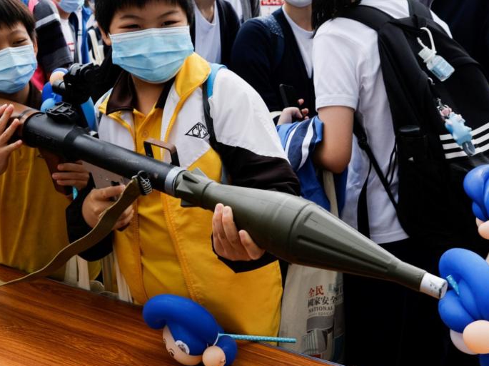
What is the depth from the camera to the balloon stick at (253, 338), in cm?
126.2
